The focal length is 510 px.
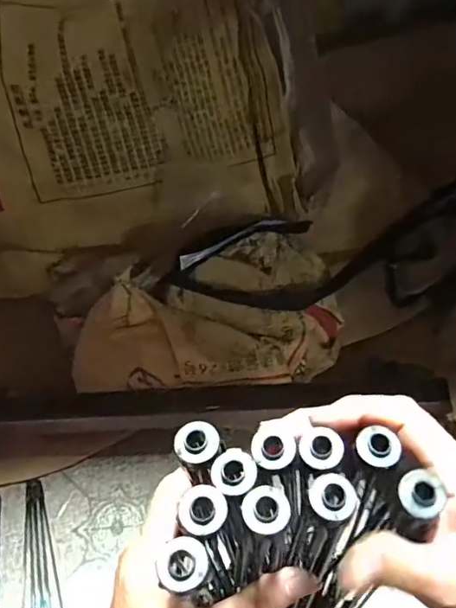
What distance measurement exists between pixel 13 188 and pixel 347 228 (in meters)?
0.493

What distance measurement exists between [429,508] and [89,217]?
701 mm

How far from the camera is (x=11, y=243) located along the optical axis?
2.414 feet

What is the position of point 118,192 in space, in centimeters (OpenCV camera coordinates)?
(-16.4, -16.8, 81.6)

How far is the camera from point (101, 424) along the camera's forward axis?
0.681 metres

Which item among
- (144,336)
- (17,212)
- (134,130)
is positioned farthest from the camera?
(134,130)

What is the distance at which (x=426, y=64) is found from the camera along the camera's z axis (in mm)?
878

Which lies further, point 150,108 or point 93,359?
point 150,108

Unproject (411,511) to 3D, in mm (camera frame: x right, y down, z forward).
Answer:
(73, 82, 194)

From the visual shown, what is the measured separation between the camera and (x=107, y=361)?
0.683 m

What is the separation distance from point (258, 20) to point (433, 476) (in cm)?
77.7

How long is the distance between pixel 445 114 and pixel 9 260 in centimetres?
71.8

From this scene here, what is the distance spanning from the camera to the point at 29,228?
2.476 ft

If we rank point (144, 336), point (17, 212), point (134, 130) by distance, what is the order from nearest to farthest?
1. point (144, 336)
2. point (17, 212)
3. point (134, 130)

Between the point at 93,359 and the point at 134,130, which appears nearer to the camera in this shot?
the point at 93,359

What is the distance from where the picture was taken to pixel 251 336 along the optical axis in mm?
679

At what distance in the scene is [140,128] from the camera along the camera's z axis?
2.701ft

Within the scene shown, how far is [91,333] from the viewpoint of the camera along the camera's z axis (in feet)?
2.224

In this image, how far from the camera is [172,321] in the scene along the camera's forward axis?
0.638 m

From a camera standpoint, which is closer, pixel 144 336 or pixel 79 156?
pixel 144 336

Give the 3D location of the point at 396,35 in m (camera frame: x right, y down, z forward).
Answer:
(0.296, -0.463, 0.913)

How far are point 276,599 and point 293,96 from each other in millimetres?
747

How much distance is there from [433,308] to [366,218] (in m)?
0.185
